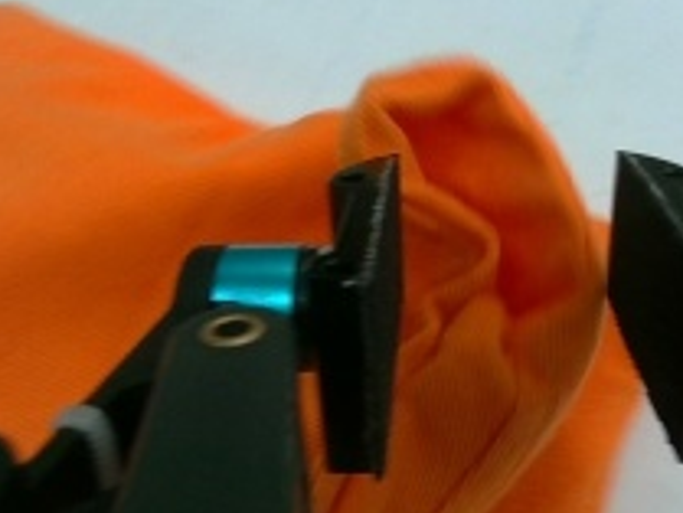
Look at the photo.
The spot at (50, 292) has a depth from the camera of 17.5 cm.
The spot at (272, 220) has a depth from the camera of 17.2 cm.
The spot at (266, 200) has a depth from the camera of 17.2 cm.
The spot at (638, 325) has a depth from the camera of 10.0 cm.
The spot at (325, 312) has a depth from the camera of 8.4 cm.
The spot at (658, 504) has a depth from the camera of 14.6 cm.
